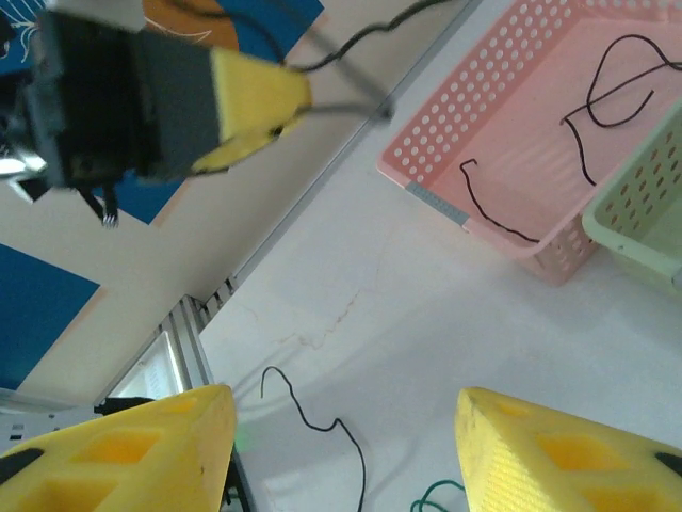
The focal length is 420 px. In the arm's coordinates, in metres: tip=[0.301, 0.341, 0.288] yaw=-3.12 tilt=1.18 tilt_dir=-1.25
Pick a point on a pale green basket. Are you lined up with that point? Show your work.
Pale green basket: at (633, 218)
Spot straight below the gripper: (585, 501)
Error right in the picture ≈ 0.091 m
Error up in the picture ≈ 0.171 m
Picture right, in the arm's axes = (cos(yaw), sin(yaw)) = (cos(-3.12), sin(-3.12)) = (-1.000, -0.022)
Picture up, in the arm's axes = (-sin(yaw), cos(yaw)) = (0.022, -1.000)
Move = error right × picture right + error up × picture up = 0.091 × (-1.000, -0.022) + 0.171 × (0.022, -1.000) = (-0.087, -0.173) m
Goal = tip + move = (0.301, 0.341) + (-0.087, -0.173) = (0.214, 0.168) m
Distance to move = √((-0.087)² + (-0.173)²) = 0.194 m
Lined up (within 0.02 m)? 0.194 ≥ 0.02, so no
